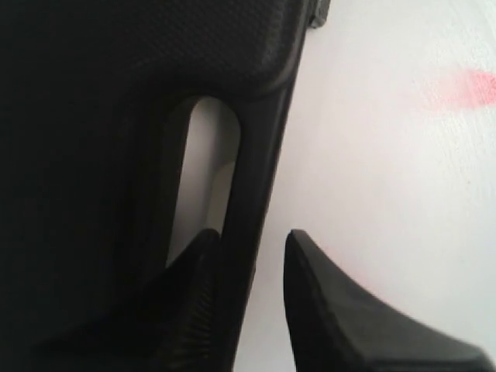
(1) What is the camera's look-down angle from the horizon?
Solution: Roughly 73 degrees
